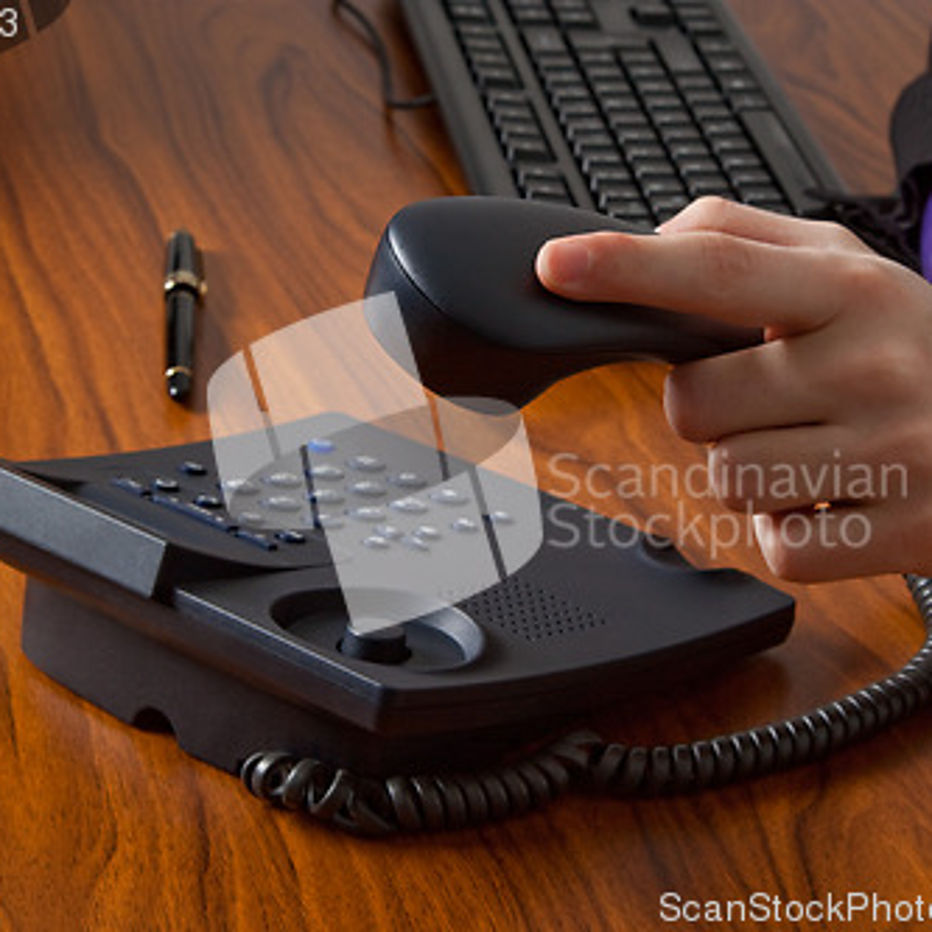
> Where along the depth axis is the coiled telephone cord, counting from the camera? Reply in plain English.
24.5 inches or so.
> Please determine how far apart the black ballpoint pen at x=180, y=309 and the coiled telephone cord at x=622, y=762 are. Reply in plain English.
They're about 9.7 inches apart.
